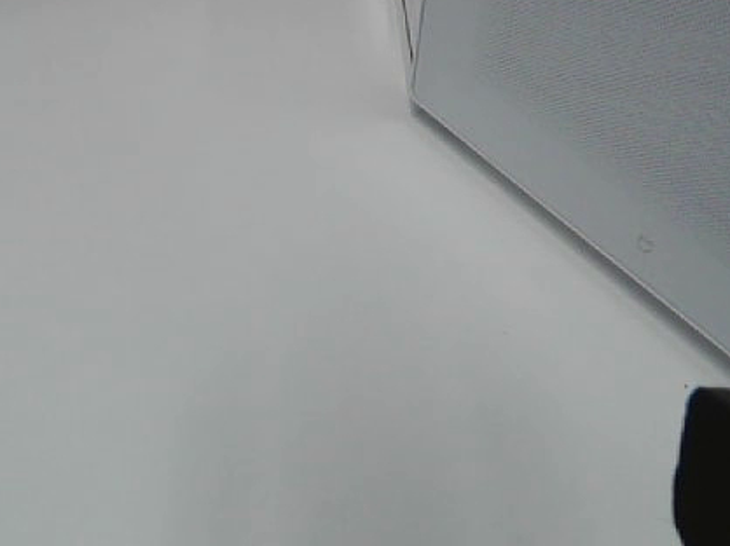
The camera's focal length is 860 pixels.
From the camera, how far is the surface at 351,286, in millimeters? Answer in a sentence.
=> The surface at 351,286 lies at roughly 432 mm from the camera.
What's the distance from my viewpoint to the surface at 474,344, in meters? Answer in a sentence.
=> The distance from the camera to the surface at 474,344 is 0.414 m.
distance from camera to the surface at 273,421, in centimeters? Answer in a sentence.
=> The surface at 273,421 sits 38.0 cm from the camera.
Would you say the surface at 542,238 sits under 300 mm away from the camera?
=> no
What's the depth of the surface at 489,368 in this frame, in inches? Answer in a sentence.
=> The camera is separated from the surface at 489,368 by 16.0 in.
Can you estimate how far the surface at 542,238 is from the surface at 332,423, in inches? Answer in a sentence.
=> Between the surface at 332,423 and the surface at 542,238, the distance is 6.2 in.
